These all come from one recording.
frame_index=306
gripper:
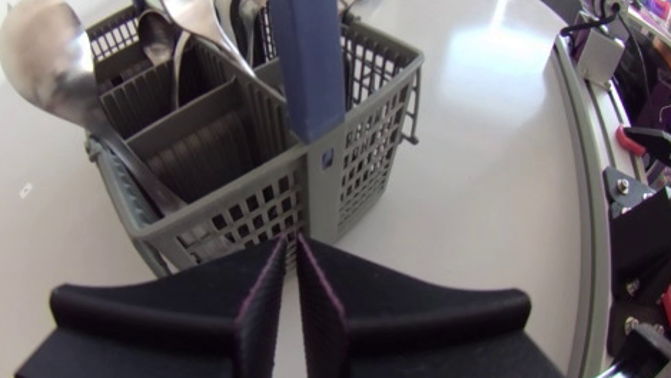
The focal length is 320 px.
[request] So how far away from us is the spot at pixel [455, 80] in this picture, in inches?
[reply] Approx. 13.0 inches.
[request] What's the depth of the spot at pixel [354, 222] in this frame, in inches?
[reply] Approx. 8.7 inches.
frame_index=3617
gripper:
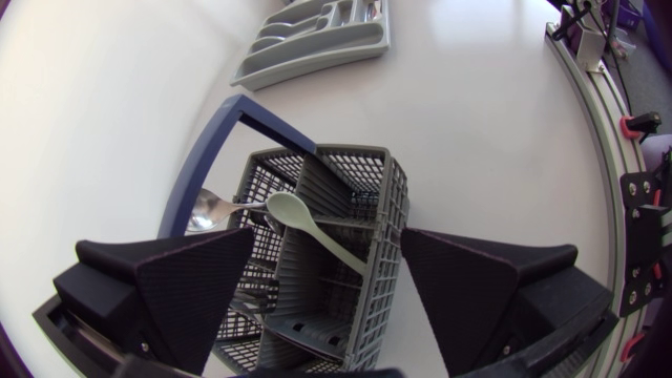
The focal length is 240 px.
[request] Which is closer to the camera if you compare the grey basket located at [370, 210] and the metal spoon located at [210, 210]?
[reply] The metal spoon.
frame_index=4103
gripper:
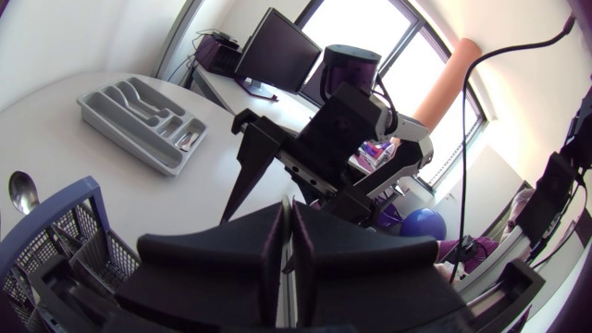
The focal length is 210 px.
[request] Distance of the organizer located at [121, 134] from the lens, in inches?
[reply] Approx. 14.4 inches.
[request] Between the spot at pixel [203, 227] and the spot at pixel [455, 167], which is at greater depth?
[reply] The spot at pixel [455, 167].
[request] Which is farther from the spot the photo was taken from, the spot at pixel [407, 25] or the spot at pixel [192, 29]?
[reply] The spot at pixel [407, 25].
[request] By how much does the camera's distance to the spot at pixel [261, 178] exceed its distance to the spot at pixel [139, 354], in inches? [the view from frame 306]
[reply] Approx. 3.5 inches.
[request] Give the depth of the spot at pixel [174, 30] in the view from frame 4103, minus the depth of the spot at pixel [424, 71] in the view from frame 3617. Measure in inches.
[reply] 14.3 inches.
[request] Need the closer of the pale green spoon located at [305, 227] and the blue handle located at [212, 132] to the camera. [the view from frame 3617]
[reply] The blue handle.
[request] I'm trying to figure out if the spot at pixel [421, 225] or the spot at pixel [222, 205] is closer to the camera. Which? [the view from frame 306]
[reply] The spot at pixel [222, 205].
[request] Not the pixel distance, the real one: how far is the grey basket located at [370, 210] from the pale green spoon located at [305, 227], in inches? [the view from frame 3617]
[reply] Approx. 4.4 inches.
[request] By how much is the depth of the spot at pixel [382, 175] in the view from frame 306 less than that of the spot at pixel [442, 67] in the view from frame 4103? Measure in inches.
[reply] 75.4 inches.
